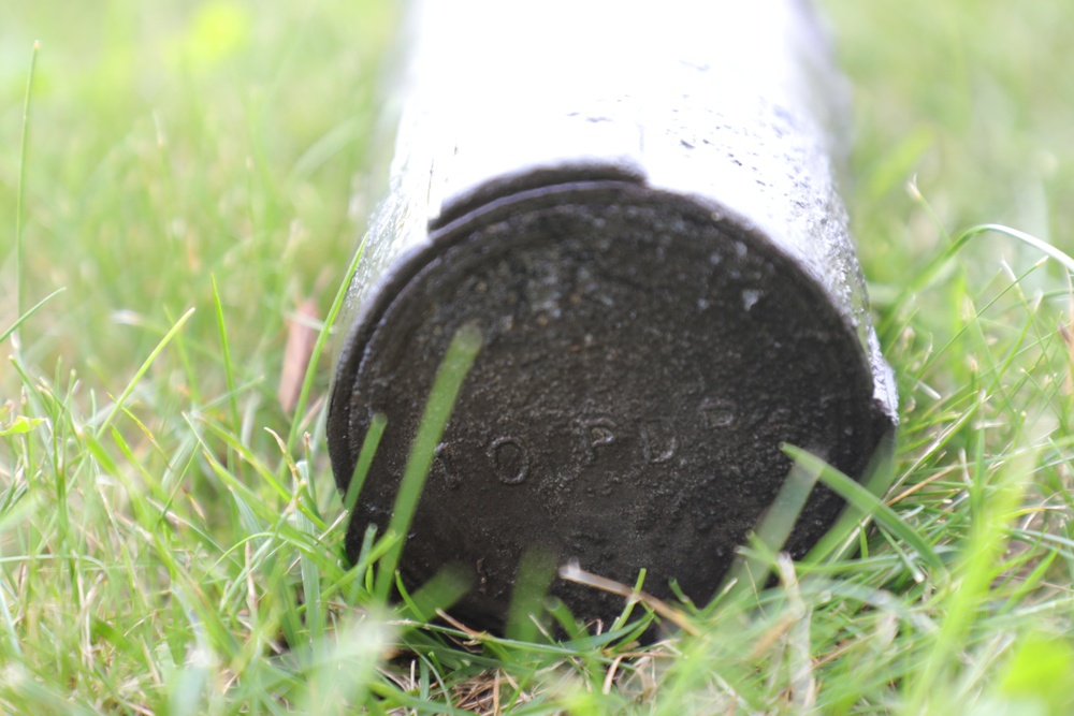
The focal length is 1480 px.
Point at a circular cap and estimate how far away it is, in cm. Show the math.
Pixel: (599, 392)
Edges: (329, 422), (870, 370)
Span in pixels = √((870 - 329)² + (422 - 370)²) = 543 px
Real span ≈ 7.6 cm
Depth = focal length · real span / span in pixels = 1480 · 7.6 / 543 = 20.7 cm
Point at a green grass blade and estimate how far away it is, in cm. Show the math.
Pixel: (22, 188)
Edges: (17, 334), (34, 42)
Span in pixels = √((34 - 17)² + (334 - 42)²) = 292 px
Real span ≈ 4.9 cm
Depth = focal length · real span / span in pixels = 1480 · 4.9 / 292 = 24.8 cm
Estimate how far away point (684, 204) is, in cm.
19.4
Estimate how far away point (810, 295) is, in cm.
19.8
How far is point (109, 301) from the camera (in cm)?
30.4
